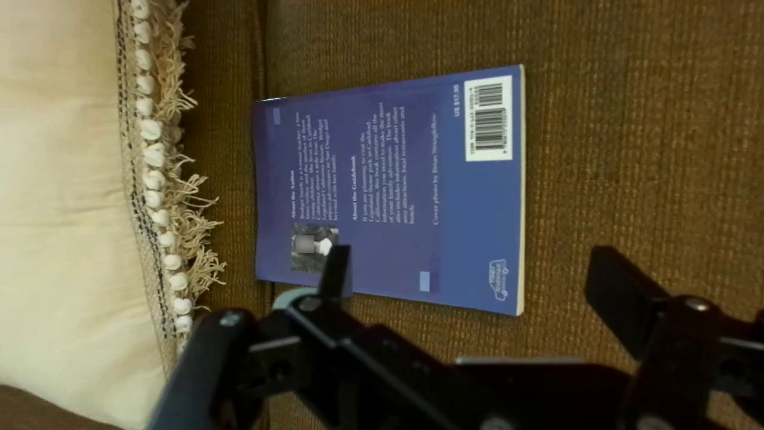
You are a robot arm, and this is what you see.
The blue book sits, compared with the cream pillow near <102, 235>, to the right in the photo.
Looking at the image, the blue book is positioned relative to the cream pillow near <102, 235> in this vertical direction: up.
